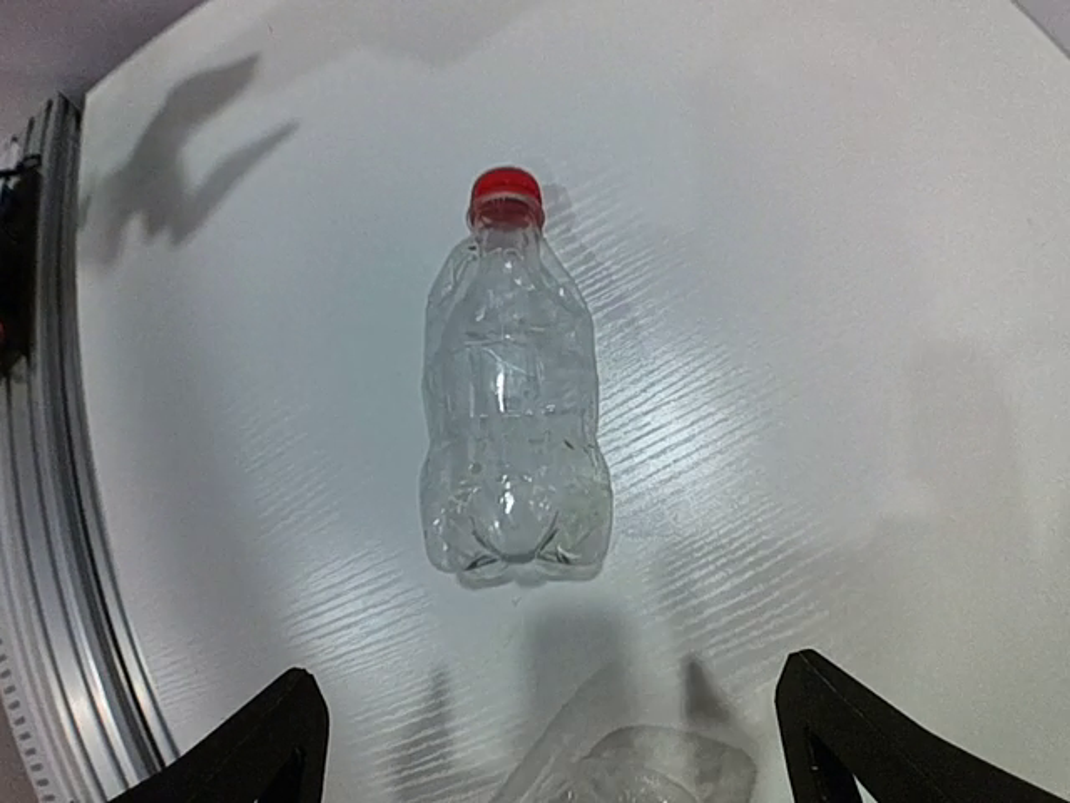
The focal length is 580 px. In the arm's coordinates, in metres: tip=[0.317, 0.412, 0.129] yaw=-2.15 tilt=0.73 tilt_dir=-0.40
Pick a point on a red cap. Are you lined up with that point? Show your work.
Red cap: pixel (504, 183)
Going straight down, the gripper lands at: (580, 613)
Error right in the picture ≈ -0.025 m
Error up in the picture ≈ 0.176 m
Picture right, in the arm's axes = (cos(yaw), sin(yaw)) = (cos(-2.15), sin(-2.15)) = (-0.547, -0.837)
Picture up, in the arm's axes = (-sin(yaw), cos(yaw)) = (0.837, -0.547)
Move = error right * picture right + error up * picture up = -0.025 * (-0.547, -0.837) + 0.176 * (0.837, -0.547) = (0.161, -0.075) m
Goal = tip + move = (0.317, 0.412) + (0.161, -0.075) = (0.478, 0.337) m
Length of the move = sqrt(0.161^2 + (-0.075)^2) = 0.178 m
Lined up (within 0.02 m)? 0.178 >= 0.02, so no
